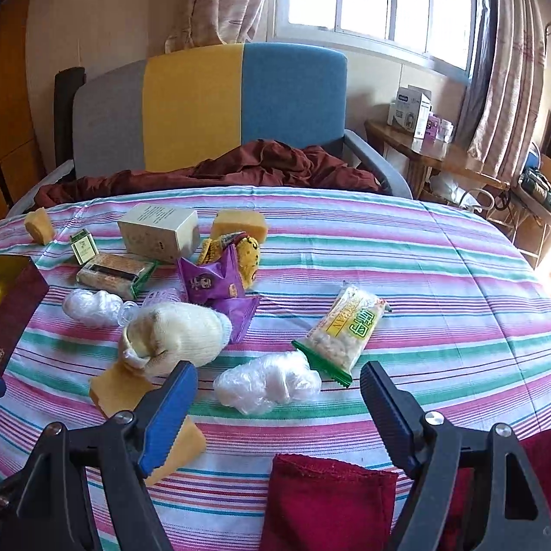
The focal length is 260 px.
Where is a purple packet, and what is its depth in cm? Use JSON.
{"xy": [210, 281], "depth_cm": 22.9}
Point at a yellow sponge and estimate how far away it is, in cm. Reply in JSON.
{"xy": [251, 223], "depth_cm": 29.9}
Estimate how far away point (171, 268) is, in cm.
30.2
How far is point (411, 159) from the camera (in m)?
0.710
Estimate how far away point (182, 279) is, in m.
0.233
